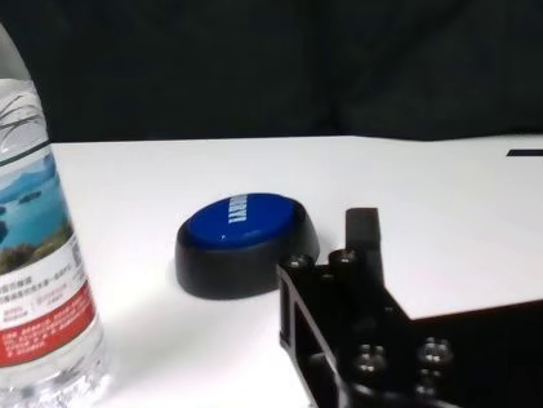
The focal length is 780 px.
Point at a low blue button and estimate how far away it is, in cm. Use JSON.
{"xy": [240, 221], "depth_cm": 45.2}
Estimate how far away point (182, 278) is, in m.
0.460
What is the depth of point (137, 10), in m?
0.701
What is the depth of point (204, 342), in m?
0.405
